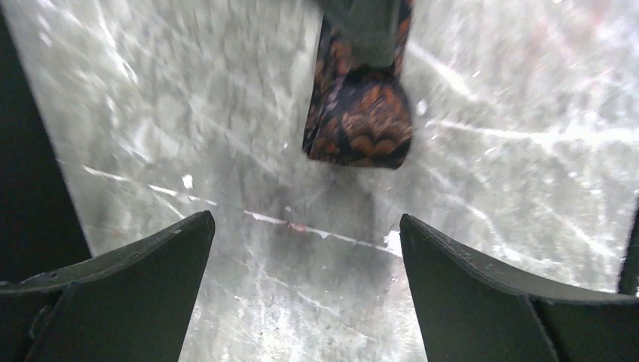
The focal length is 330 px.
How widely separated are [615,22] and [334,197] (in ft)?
0.63

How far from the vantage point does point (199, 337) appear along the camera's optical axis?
0.613ft

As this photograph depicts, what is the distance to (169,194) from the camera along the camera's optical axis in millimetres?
190

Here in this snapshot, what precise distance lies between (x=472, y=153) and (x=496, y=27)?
76mm

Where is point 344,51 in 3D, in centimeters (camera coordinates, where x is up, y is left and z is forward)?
(6.7, -1.3, 16.6)

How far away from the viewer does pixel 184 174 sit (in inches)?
7.47

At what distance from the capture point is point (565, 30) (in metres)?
0.19

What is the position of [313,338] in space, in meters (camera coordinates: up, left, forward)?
(-0.089, 0.003, 0.186)

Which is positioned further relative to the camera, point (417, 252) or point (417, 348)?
point (417, 348)

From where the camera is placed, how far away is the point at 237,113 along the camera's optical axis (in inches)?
7.49

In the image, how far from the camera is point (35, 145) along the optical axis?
189 millimetres

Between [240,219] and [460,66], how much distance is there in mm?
156

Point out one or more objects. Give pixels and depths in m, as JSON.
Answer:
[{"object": "roll", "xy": [361, 116], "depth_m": 0.146}]

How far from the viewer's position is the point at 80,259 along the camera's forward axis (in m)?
0.19

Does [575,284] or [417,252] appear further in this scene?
[575,284]

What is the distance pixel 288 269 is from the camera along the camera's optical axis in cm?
18.7

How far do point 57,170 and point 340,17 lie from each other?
18.3cm
